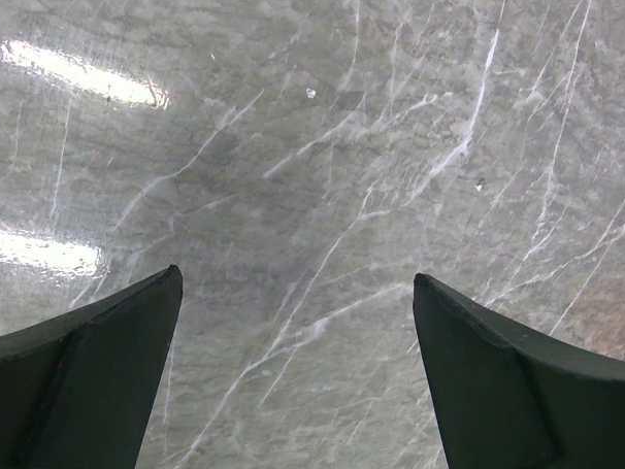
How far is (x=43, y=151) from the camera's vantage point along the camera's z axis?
0.23 m

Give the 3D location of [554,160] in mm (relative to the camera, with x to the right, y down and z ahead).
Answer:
(234, -72, 387)

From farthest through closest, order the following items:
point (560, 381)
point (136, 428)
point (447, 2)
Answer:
1. point (447, 2)
2. point (136, 428)
3. point (560, 381)

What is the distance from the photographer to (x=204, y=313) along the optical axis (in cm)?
29.0

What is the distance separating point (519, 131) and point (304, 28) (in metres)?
0.22

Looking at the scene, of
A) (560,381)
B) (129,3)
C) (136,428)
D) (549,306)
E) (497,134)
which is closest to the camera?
(560,381)

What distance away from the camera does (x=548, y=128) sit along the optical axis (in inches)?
14.70

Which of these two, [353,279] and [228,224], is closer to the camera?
[228,224]

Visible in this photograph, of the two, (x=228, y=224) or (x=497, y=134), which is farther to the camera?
(x=497, y=134)

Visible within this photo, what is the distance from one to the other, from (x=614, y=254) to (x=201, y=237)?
0.46 meters

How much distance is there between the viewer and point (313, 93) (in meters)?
0.28

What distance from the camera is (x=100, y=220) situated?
24.9 centimetres

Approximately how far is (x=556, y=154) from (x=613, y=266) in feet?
0.59

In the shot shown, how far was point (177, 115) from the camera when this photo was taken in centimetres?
25.1

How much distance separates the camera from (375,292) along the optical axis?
343 millimetres

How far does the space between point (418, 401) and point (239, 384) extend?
0.610 ft

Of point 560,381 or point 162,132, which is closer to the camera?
point 560,381

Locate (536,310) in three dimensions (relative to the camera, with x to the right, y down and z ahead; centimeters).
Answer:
(24.1, 8.2, 43.1)

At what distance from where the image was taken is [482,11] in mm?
316

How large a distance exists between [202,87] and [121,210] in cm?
9.3

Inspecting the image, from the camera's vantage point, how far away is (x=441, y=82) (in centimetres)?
31.8

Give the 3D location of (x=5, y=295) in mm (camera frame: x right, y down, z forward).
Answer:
(-184, 36, 239)

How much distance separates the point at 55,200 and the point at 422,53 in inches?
10.72
